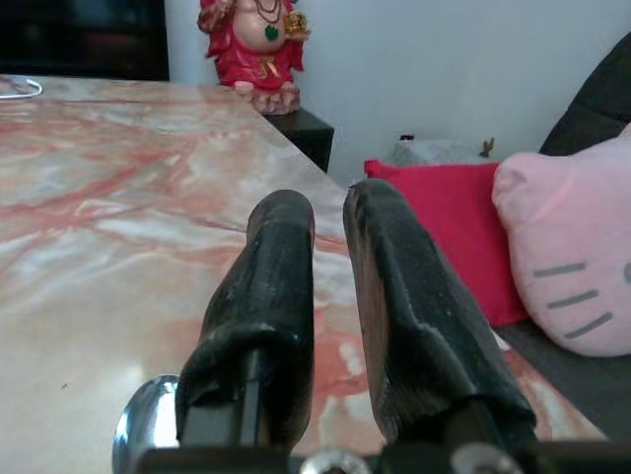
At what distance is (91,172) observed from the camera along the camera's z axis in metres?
0.40

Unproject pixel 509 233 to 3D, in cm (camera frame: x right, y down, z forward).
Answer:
(32.8, 0.0, 66.2)

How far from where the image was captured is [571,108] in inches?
39.94

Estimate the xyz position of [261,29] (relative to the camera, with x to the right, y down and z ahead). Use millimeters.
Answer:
(-153, -582, 1115)

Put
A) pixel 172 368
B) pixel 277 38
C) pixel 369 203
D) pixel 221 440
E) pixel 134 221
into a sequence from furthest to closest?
pixel 277 38
pixel 134 221
pixel 172 368
pixel 369 203
pixel 221 440

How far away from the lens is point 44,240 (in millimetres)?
298

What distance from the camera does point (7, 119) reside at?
49.1 centimetres

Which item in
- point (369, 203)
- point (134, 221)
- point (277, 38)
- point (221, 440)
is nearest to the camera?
point (221, 440)

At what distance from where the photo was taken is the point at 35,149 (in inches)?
17.00

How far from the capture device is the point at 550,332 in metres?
0.61

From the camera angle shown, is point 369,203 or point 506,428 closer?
point 506,428

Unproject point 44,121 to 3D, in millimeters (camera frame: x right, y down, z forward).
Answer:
(-351, -145, 506)

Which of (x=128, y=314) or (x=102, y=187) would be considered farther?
(x=102, y=187)

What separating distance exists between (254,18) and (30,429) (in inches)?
45.45

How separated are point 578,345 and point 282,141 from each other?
1.786 feet

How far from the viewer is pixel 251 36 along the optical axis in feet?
3.67

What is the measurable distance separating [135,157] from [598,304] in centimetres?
66.5

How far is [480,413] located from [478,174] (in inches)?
30.92

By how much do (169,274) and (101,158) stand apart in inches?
9.01

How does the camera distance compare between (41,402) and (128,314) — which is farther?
(128,314)

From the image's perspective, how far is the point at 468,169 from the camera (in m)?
0.79

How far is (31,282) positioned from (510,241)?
65.8cm

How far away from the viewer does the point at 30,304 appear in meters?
0.24
